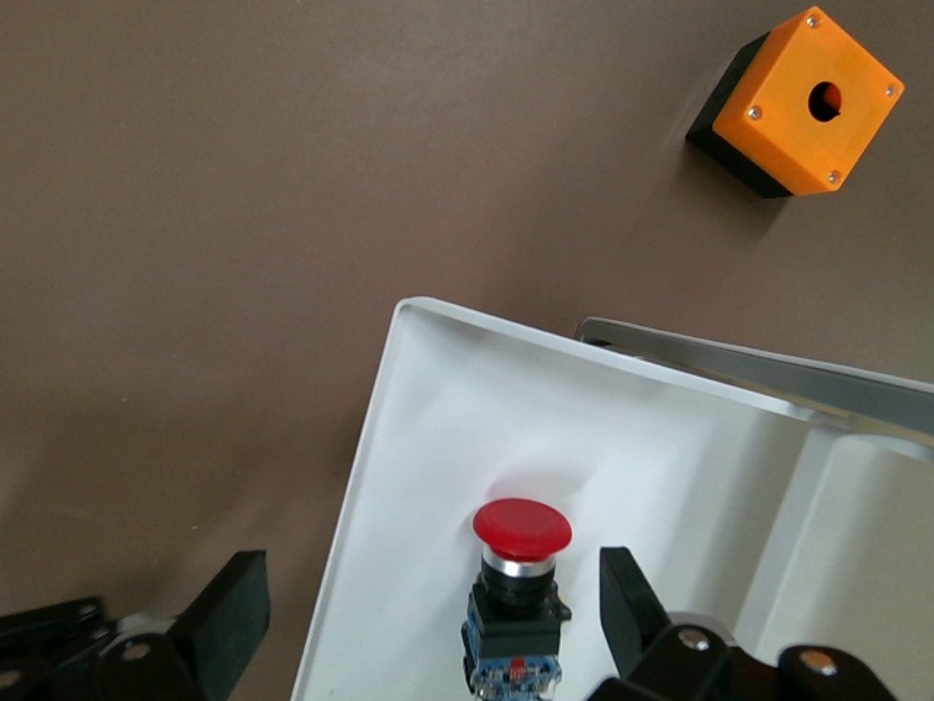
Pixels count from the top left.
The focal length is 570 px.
Q1. What lateral direction should the gripper take to retreat from the button near (x=521, y=587)?
Options: right | left
A1. left

Q2. If the robot picked up the button near (x=521, y=587), which way would it have to carry it in the image to reach the drawer near (x=425, y=440), down or up?
Options: up | down
A2. up

